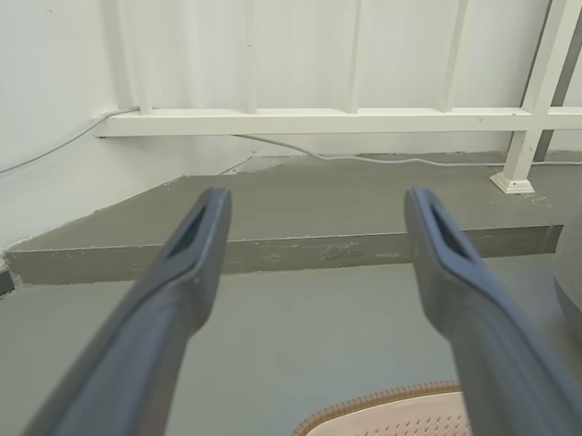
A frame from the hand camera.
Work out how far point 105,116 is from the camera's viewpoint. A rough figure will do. Approximately 75 centimeters
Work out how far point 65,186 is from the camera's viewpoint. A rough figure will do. Approximately 75 centimeters
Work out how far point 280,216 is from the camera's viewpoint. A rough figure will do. Approximately 83 centimeters
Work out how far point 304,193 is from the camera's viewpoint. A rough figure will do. Approximately 90 centimeters
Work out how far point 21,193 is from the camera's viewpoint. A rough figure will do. Approximately 70 centimeters
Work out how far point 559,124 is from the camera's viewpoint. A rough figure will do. Approximately 85 centimeters
